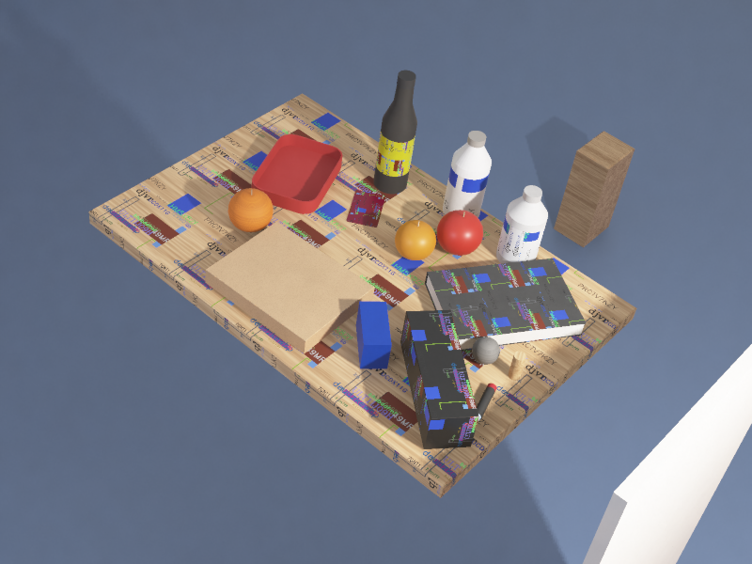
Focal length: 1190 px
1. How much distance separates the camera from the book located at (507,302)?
About 6.2 ft.
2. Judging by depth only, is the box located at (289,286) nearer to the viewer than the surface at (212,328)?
Yep.
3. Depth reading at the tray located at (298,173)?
About 6.9 ft.
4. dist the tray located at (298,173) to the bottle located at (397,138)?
About 0.7 ft.
